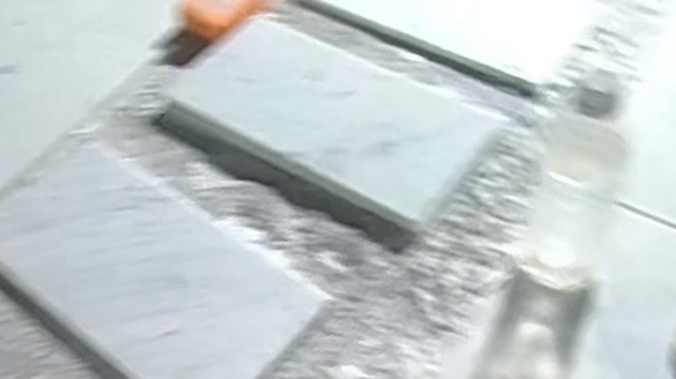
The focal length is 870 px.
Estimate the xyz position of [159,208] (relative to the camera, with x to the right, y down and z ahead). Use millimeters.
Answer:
(-164, 17, 790)

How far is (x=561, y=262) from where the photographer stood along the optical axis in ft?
2.215

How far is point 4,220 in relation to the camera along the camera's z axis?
2.569ft

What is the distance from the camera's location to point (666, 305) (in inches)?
26.69

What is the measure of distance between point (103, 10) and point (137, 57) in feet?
0.310

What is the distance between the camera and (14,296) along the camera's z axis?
731 millimetres

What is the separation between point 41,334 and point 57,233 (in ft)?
0.330

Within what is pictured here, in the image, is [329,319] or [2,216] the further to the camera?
[2,216]

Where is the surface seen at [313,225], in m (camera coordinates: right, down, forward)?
(-0.022, 0.032, 0.770)

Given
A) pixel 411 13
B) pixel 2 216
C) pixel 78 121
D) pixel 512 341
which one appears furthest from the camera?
pixel 411 13

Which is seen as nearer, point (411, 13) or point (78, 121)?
point (78, 121)

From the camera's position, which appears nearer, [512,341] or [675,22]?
[512,341]

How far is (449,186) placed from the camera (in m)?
0.780

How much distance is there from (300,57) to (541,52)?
0.251 metres

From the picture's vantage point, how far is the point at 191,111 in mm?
864

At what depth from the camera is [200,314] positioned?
0.709 metres

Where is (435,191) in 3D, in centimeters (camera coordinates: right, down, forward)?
(8.7, 0.2, 77.6)

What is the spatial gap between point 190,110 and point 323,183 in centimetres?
17.1

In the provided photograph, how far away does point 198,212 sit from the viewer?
786mm

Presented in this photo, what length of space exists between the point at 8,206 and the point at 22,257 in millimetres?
66

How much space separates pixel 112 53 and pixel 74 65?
0.140ft

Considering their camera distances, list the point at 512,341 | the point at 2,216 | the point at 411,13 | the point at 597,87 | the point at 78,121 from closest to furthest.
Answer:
the point at 597,87, the point at 512,341, the point at 2,216, the point at 78,121, the point at 411,13

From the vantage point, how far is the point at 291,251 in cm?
75.1
